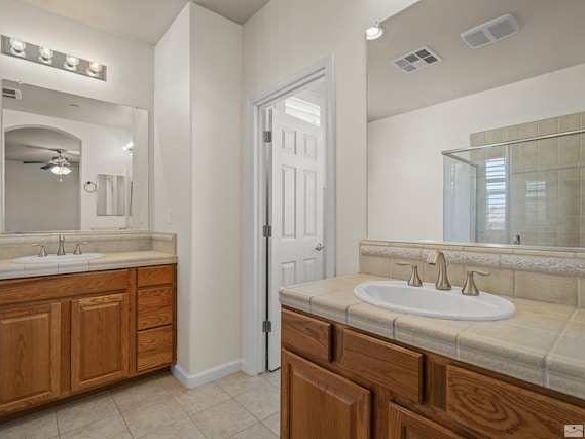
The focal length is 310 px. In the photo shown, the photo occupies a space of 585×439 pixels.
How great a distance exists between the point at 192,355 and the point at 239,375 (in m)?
0.41

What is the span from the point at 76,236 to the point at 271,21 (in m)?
2.17

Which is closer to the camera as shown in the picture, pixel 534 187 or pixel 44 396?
pixel 534 187

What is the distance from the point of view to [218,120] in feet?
7.80

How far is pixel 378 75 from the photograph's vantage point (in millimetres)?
1576

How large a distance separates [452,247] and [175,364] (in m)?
2.11

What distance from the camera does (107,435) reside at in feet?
5.48

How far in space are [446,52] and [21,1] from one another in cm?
284

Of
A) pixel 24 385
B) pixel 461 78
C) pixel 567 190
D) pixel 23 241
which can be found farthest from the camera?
pixel 23 241

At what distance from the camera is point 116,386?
7.09 ft

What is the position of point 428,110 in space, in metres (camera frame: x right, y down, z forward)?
(0.62, -0.50, 1.45)

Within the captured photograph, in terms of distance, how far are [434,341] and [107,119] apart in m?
2.85

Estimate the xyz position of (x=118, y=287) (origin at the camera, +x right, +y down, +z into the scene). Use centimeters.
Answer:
(-117, 46, 208)

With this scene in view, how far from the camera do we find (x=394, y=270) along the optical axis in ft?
4.92

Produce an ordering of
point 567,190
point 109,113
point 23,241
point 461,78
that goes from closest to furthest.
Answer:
point 567,190 < point 461,78 < point 23,241 < point 109,113

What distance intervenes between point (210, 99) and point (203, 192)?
2.32ft

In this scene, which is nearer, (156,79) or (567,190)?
(567,190)

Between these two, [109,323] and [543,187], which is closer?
[543,187]

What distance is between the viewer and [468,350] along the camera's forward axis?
0.75 m

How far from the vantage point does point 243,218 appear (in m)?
2.48

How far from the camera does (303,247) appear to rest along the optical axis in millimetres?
2704

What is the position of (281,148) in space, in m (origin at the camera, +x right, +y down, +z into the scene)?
(-0.09, -0.57, 2.49)

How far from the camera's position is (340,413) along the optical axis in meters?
1.04
